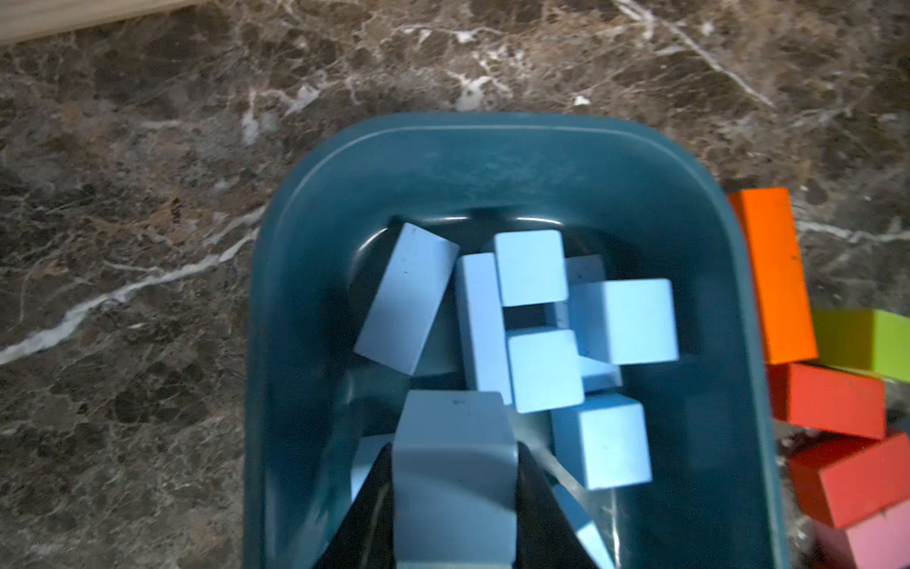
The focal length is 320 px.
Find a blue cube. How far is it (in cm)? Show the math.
Pixel: (453, 447)
Edge pixels: (392, 476), (516, 477)
Span in pixels = √((516 - 392)² + (477 - 476)²) = 124 px
True span ≈ 3.0 cm
Depth = focal length × true span / span in pixels = 320 × 3.0 / 124 = 7.7 cm
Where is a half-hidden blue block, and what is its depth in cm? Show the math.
Pixel: (422, 263)
Edge pixels: (378, 287), (437, 310)
Span in pixels = √((437 - 378)² + (310 - 287)²) = 63 px
True span ≈ 2.8 cm
Depth = focal length × true span / span in pixels = 320 × 2.8 / 63 = 14.2 cm
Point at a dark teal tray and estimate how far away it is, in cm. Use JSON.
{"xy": [472, 176], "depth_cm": 13.6}
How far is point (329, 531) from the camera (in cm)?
13.4
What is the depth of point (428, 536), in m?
0.077
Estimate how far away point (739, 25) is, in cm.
20.4
